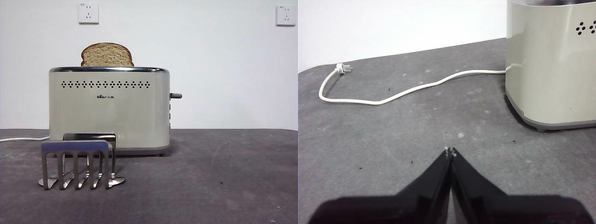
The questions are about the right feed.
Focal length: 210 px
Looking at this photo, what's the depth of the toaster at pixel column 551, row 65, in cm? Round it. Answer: Roughly 24 centimeters.
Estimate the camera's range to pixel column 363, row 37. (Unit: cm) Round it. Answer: It's roughly 71 centimeters from the lens.
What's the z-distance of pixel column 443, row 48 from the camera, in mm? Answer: 734 millimeters.
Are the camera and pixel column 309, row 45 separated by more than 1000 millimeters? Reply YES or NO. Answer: NO.
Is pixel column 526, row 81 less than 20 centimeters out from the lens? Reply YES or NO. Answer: NO.
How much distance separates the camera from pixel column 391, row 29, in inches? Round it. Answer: Approximately 28 inches.
